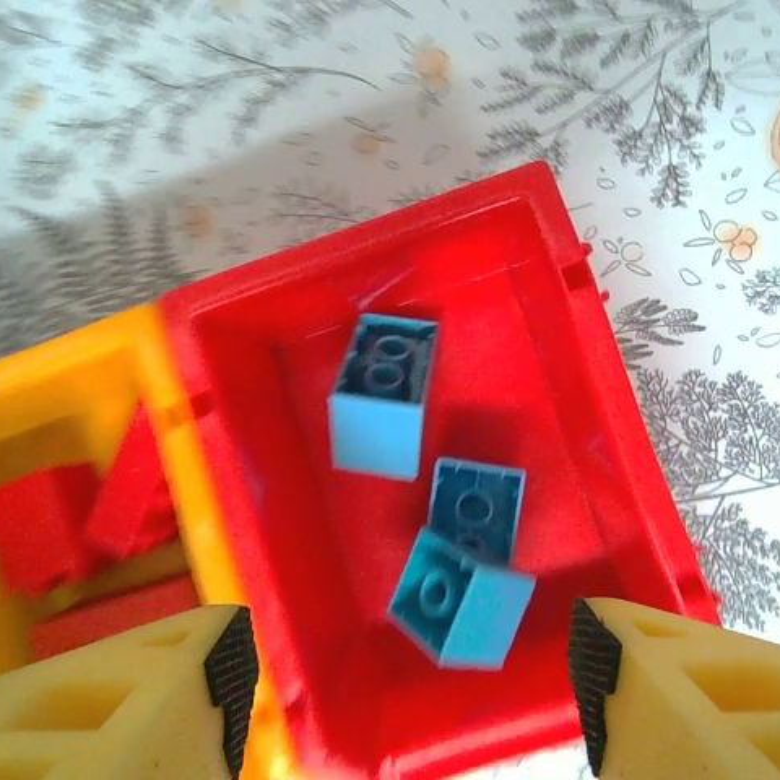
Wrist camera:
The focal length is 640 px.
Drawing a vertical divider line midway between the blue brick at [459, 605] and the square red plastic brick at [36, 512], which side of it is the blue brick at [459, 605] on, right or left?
right
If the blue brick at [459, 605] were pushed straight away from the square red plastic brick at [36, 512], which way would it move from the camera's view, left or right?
right
